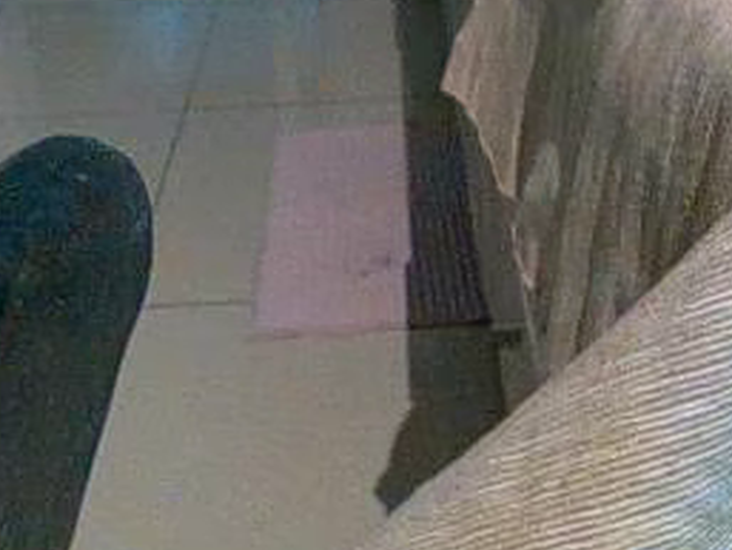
closer: the spot at pixel [699, 337] or the spot at pixel [428, 494]	spot at pixel [699, 337]
measured distance the spot at pixel [553, 189] to the spot at pixel [9, 480] (m)	0.281
est. distance the spot at pixel [4, 500] to the spot at pixel [428, 494] (m)	0.158
